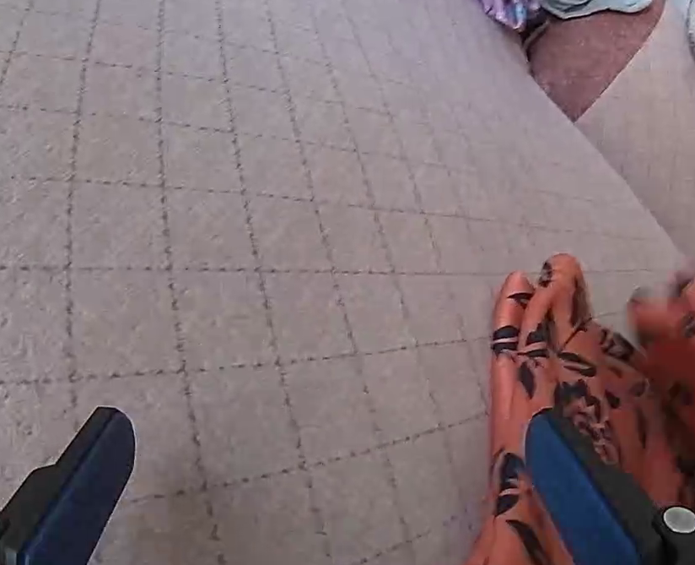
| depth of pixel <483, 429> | 20.2cm |
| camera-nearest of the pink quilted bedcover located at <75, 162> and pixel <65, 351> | pixel <65, 351> |
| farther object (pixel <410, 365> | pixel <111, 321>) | pixel <410, 365> |
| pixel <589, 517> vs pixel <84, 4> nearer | pixel <589, 517> |
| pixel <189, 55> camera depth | 22.1cm |
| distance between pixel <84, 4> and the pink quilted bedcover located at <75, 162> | 10.7cm |
